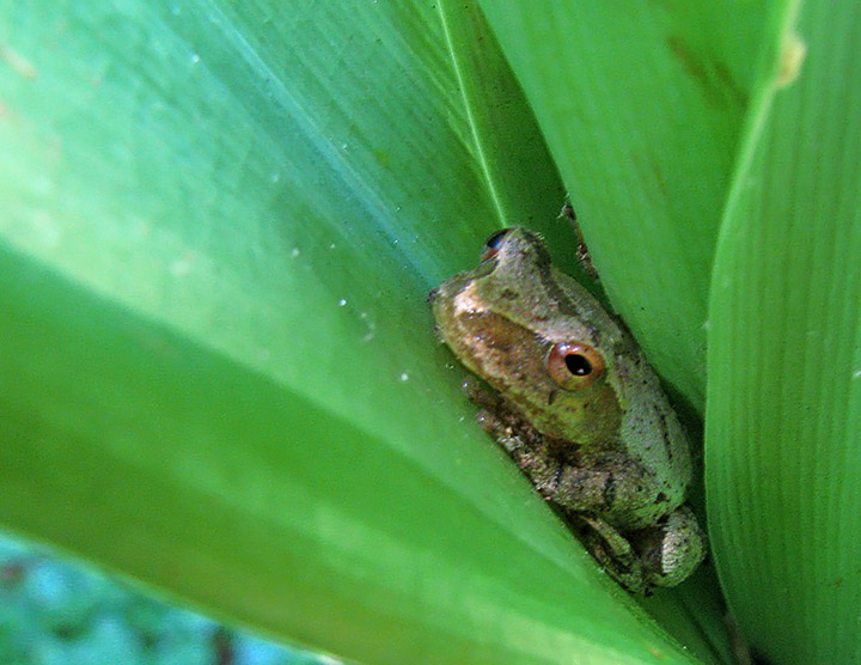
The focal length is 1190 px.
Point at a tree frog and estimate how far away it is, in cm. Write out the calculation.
Position in the image: (576, 407)
Edge pixels: (483, 249), (681, 579)
Span in the image = √((681 − 483)² + (579 − 249)²) = 385 px
Real span ≈ 2.8 cm
Distance from the camera = focal length × real span / span in the image = 1190 × 2.8 / 385 = 8.7 cm
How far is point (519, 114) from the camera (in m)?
0.076
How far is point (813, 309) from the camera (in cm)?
6.3
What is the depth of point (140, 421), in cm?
4.8
